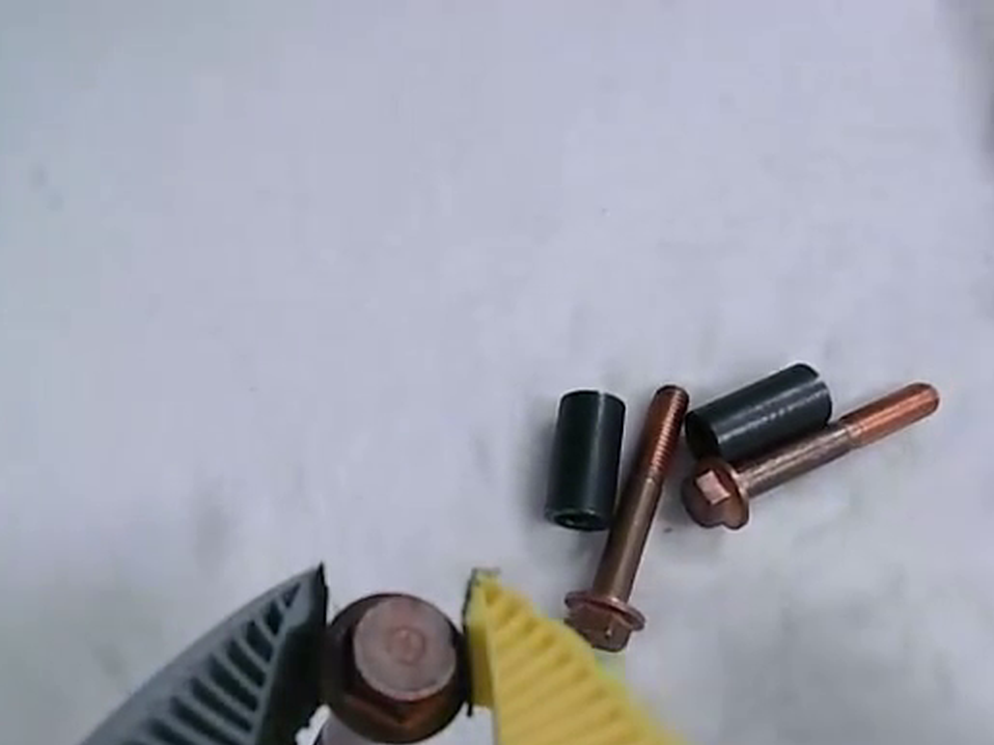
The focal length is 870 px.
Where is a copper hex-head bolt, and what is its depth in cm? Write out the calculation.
Location: (720, 491)
Endpoints: (685, 506), (908, 426)
Span in pixels = sqrt((908 - 685)^2 + (506 - 426)^2) = 237 px
Real span ≈ 6.5 cm
Depth = focal length * real span / span in pixels = 870 * 6.5 / 237 = 23.9 cm
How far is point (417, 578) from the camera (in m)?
0.233
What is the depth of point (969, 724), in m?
0.214
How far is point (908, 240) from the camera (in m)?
0.256
